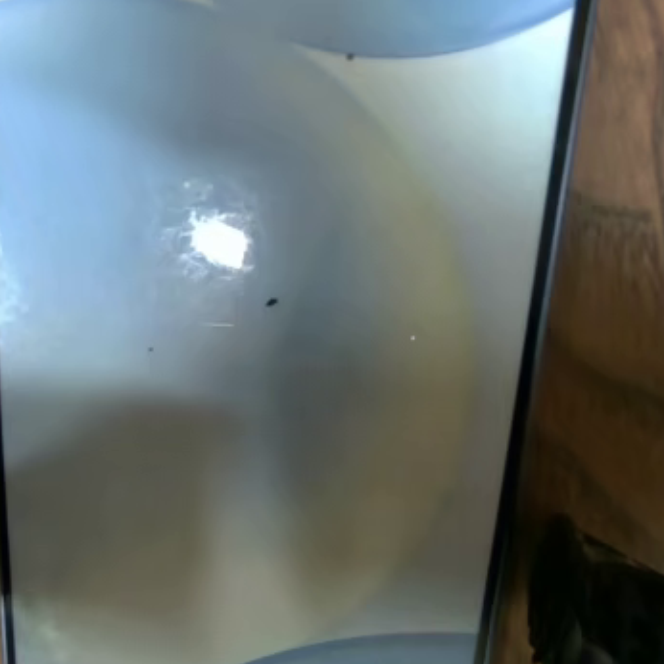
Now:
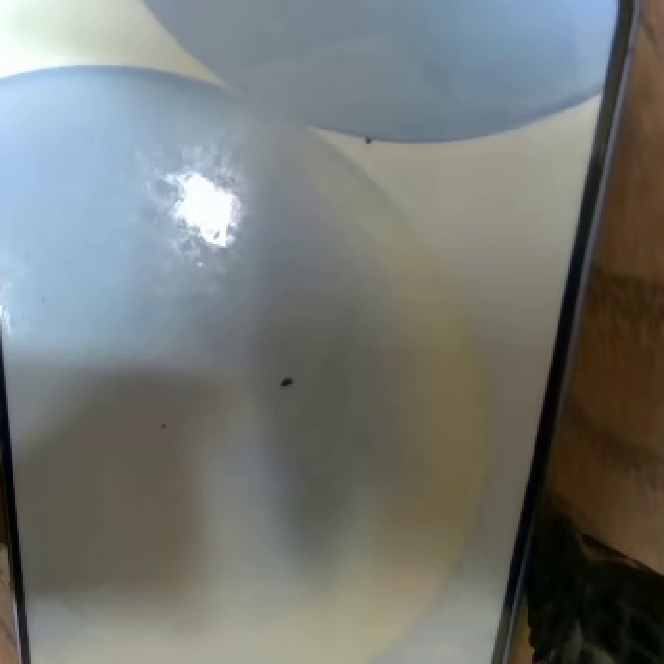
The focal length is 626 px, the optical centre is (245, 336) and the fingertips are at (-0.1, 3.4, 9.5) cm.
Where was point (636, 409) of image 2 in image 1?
[622, 344]
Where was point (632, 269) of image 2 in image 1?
[613, 196]
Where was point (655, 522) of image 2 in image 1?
[646, 465]
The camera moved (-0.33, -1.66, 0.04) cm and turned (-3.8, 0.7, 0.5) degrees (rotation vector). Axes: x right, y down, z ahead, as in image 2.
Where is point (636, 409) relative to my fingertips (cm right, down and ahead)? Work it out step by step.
In image 1: (622, 344)
Lens distortion: small
Without the rotation = (622, 344) rotated by (3.8, -0.7, -0.5) degrees = (612, 299)
Shift in y = 299 - 409 = -110 px
Pixels from centre = 299 - 336 = -37 px
Depth = (focal length · move down - pixels from centre · move ahead) / shift = (626 · (-1.66) - (-37) · 0.04) / (-110) = (-1039.16 - (-1.48)) / (-110) = -1037.68 / (-110) = 9.4 cm
Right of the camera = (x - centre x) · depth / focal length = (636 - 245) · 9.4 / 626 = 5.9 cm
Down from the camera = (y - centre y) · depth / focal length = (409 - 336) · 9.4 / 626 = 1.1 cm
From the fingertips = (right, down, depth) - fingertips = (5.9, 1.1, 9.4) - (-0.1, 3.4, 9.5) = (6.0, -2.3, -0.1) cm
Between the fingers? no
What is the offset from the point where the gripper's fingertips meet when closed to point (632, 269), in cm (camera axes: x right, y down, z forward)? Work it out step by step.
In image 1: (613, 196)
Lens distortion: small
Without the rotation = (613, 196) rotated by (3.8, -0.7, -0.5) degrees = (608, 150)
Shift in y = 150 - 269 = -119 px
Pixels from centre = 150 - 336 = -186 px
Depth = (focal length · move down - pixels from centre · move ahead) / shift = (626 · (-1.66) - (-186) · 0.04) / (-119) = (-1039.16 - (-7.44)) / (-119) = -1031.72 / (-119) = 8.7 cm
Right of the camera = (x - centre x) · depth / focal length = (632 - 245) · 8.7 / 626 = 5.4 cm
Down from the camera = (y - centre y) · depth / focal length = (269 - 336) · 8.7 / 626 = -0.9 cm
From the fingertips = (right, down, depth) - fingertips = (5.4, -0.9, 8.7) - (-0.1, 3.4, 9.5) = (5.5, -4.3, -0.8) cm
Between the fingers? no
